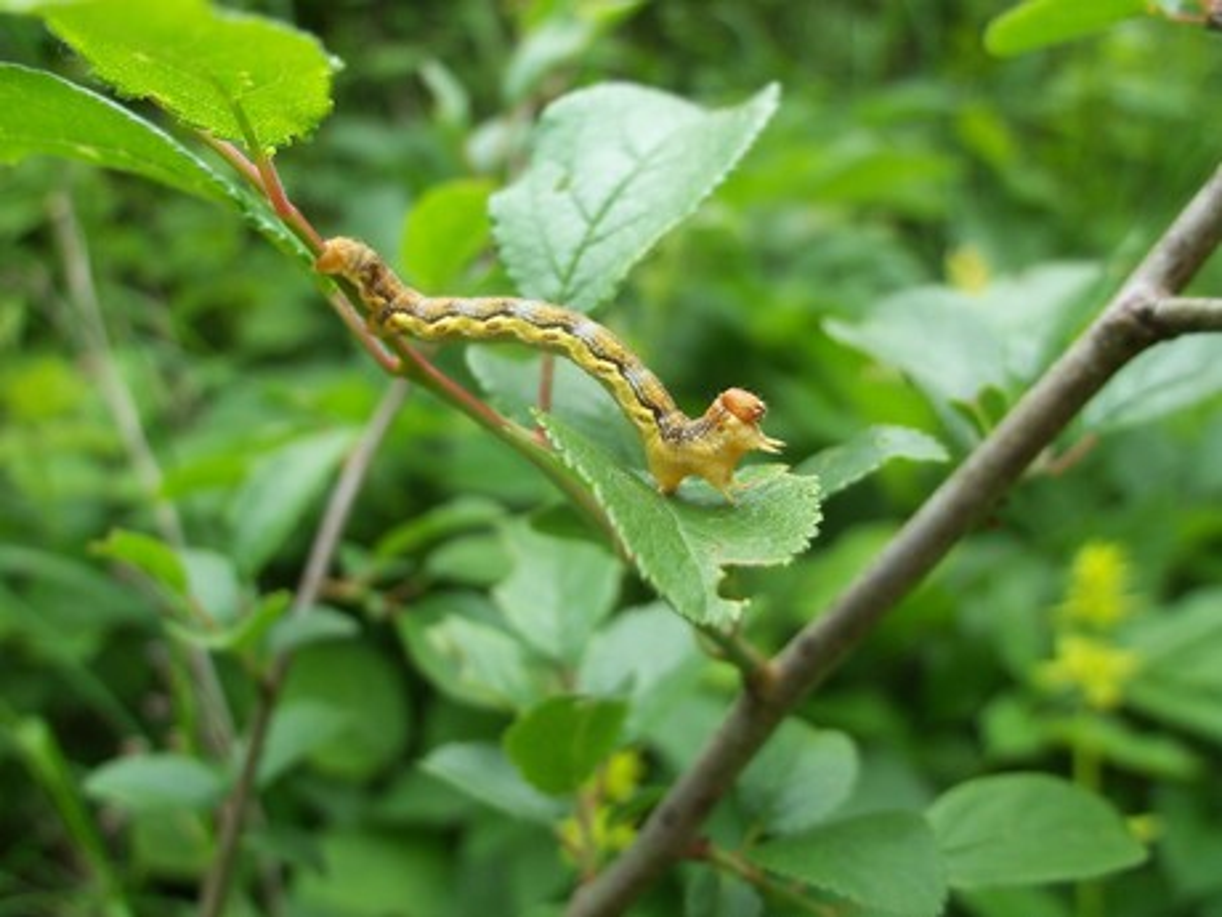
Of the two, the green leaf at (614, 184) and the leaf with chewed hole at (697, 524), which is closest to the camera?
The leaf with chewed hole is closer.
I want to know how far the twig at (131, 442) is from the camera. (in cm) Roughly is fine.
It's about 25cm away.
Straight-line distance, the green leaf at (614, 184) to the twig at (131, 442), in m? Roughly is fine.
It's about 0.12m.
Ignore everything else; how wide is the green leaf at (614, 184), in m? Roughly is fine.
Something like 0.01m.
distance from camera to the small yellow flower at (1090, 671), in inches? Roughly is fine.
It's roughly 9in from the lens.
